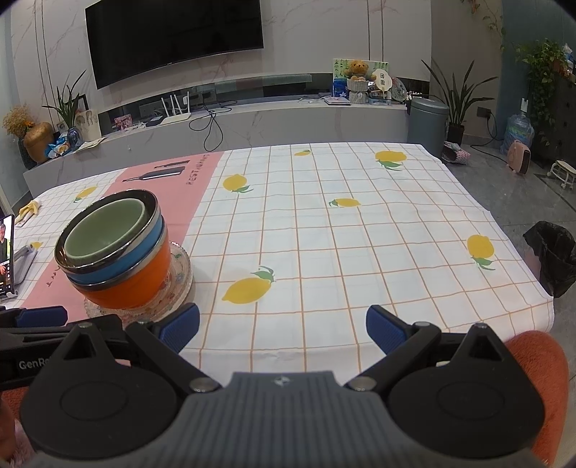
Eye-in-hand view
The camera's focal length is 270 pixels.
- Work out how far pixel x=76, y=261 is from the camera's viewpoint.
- About 18.4cm.
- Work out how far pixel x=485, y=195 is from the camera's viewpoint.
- About 115.0cm.
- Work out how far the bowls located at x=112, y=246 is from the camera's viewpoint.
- About 19.1cm.
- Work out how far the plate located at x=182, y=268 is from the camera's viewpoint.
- About 29.3cm.
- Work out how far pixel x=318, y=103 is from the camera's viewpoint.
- About 147.1cm.
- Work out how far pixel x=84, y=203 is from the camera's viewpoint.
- About 51.8cm.
